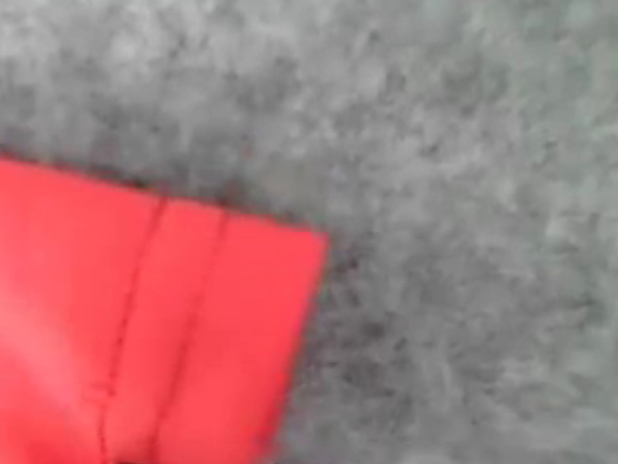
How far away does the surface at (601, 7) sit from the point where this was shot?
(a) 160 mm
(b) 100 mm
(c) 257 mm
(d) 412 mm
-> (b)
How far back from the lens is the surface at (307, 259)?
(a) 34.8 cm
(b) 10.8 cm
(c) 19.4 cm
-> (b)
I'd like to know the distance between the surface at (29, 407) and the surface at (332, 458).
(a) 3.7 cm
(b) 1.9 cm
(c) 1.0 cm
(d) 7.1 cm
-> (a)
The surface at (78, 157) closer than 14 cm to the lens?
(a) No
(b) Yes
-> (b)
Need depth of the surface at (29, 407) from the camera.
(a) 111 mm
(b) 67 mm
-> (a)
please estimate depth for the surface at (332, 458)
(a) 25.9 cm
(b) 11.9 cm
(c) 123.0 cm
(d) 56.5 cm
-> (b)
